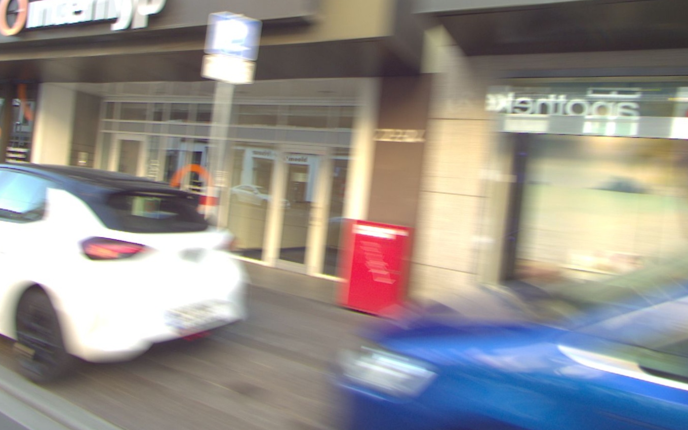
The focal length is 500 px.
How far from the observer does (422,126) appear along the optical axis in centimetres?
636

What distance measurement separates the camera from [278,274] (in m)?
8.78

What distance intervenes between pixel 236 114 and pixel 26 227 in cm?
642

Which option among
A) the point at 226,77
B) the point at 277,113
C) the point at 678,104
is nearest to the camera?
the point at 226,77

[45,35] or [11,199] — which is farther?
[45,35]

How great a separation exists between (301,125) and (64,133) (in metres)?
5.25

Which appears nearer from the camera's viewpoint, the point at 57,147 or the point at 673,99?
the point at 673,99

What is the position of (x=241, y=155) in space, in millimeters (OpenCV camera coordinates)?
(-2099, -1166, 9962)

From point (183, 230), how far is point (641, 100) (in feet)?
16.7

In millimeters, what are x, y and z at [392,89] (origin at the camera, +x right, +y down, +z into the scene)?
(622, -1579, 6564)

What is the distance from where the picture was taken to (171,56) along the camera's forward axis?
6394 mm

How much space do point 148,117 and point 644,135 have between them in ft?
29.5

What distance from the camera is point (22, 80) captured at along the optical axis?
31.8 feet

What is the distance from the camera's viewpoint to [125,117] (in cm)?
1213

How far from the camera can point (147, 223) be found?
3548 millimetres

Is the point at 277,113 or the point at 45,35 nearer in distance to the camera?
the point at 45,35

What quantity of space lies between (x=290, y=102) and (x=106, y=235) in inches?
243

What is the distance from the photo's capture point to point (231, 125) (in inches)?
375

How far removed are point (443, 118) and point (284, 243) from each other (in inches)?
255

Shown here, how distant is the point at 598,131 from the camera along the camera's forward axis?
5.44 metres

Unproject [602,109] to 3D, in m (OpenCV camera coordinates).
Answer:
(2.91, -1.15, 5.90)

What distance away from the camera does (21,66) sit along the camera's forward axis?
26.4 feet

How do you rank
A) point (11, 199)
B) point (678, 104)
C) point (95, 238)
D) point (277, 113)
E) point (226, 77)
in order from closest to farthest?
point (95, 238), point (11, 199), point (226, 77), point (678, 104), point (277, 113)
